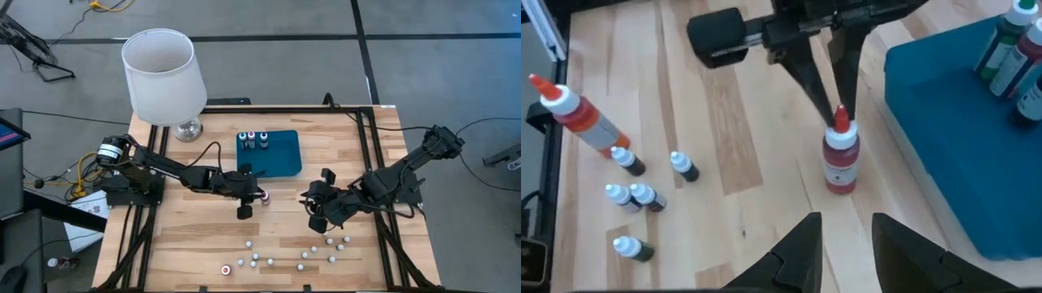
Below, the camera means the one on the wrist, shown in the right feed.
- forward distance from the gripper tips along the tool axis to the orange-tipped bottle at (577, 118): 21 cm
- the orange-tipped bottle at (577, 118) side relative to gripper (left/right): Left
